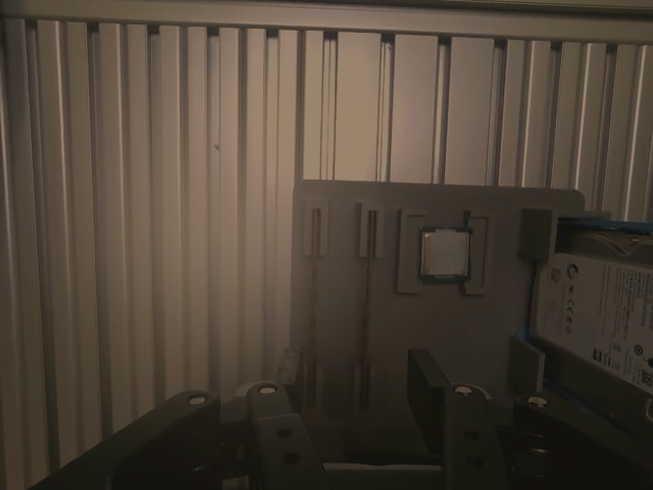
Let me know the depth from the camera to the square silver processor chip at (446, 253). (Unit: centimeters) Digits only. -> 27.1
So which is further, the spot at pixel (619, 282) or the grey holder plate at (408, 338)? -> grey holder plate at (408, 338)
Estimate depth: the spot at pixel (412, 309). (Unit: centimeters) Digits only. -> 28.5
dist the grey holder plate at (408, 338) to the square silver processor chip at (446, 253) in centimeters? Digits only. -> 6.6
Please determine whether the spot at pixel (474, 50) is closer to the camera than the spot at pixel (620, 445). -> No.
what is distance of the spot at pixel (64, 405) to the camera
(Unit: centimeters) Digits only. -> 29.7
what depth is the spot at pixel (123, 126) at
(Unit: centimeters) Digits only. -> 27.5
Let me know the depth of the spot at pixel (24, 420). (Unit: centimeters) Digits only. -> 29.8
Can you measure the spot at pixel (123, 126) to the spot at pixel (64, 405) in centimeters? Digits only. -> 21.0
